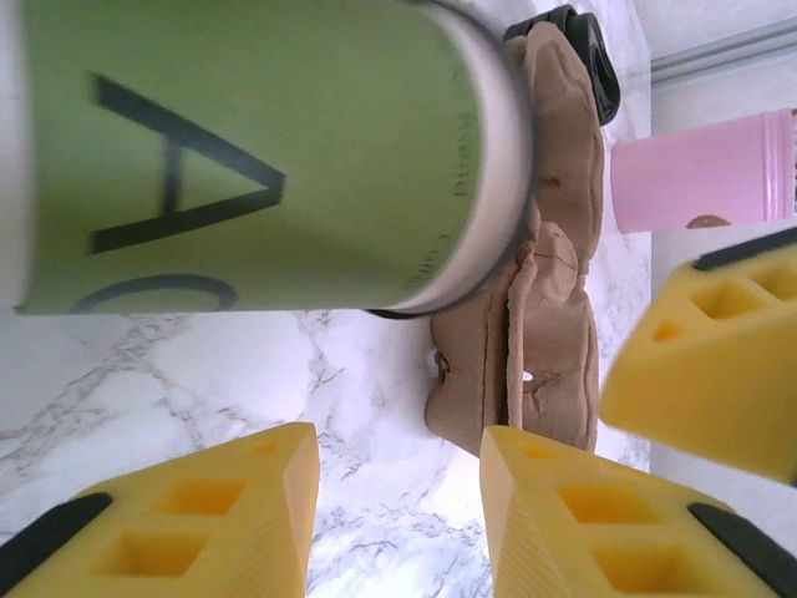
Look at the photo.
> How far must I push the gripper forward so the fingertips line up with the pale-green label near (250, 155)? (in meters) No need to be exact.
0.01 meters more.
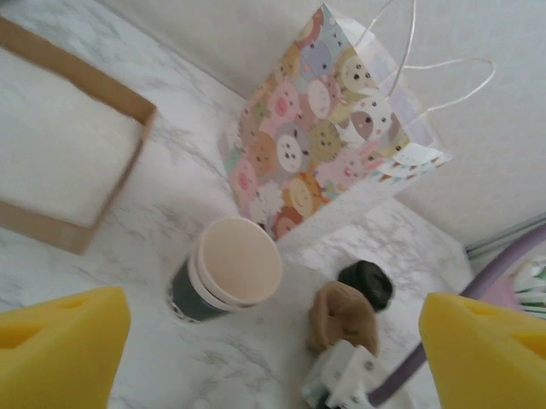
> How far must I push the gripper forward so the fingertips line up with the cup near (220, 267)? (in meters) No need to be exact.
0.17 meters more.
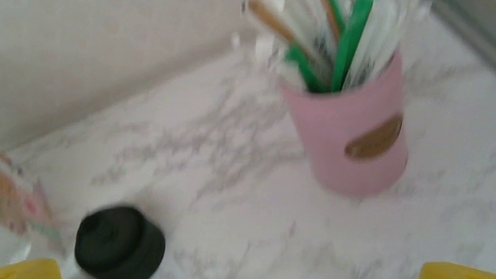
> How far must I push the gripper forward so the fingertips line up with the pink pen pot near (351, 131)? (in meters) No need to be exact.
0.20 meters more.
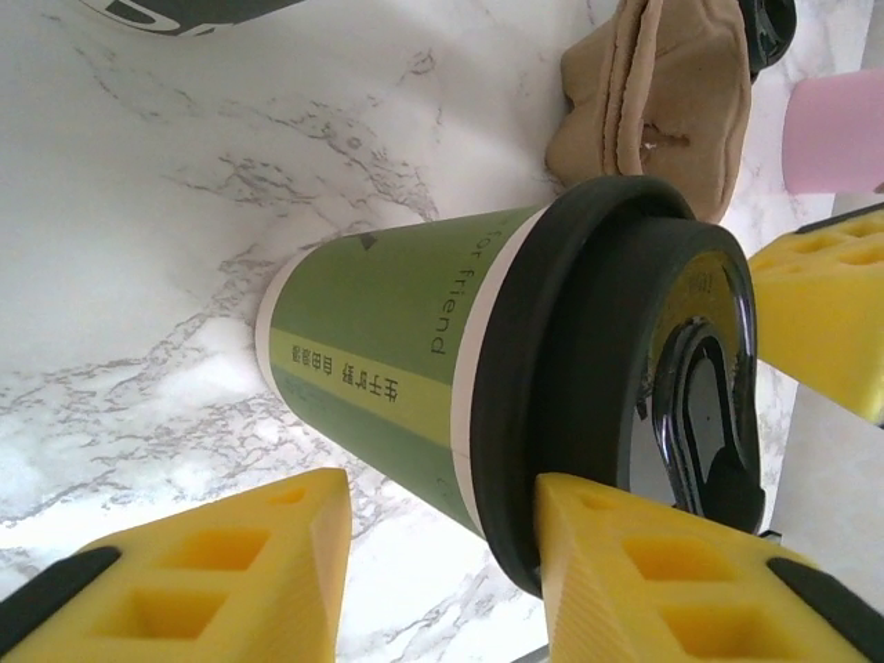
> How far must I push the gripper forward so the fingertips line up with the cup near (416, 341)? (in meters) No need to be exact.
0.02 meters more.
